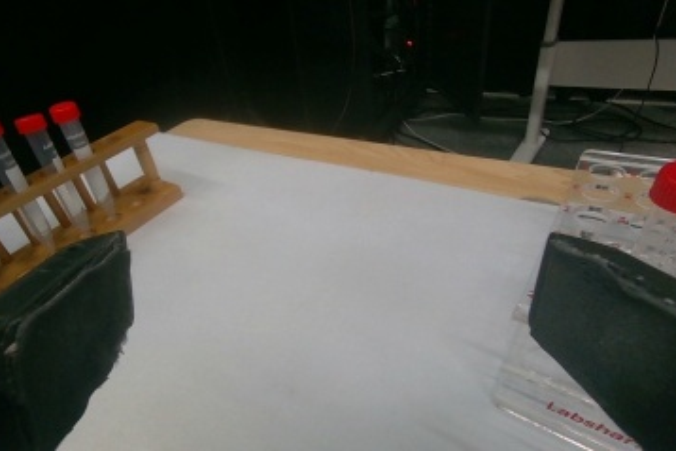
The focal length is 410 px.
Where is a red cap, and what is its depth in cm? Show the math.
Location: (671, 183)
Endpoints: (669, 163), (669, 210)
Size in pixels = 210 - 163 = 47 px
True size ≈ 1.7 cm
Distance from the camera = focal length * true size / size in pixels = 410 * 1.7 / 47 = 14.8 cm
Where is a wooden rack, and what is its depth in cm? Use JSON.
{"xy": [148, 193], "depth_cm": 44.1}
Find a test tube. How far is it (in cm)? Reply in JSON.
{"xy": [65, 112], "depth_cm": 33.6}
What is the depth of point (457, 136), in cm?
174.9
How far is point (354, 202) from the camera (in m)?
0.385
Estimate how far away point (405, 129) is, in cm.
188.8
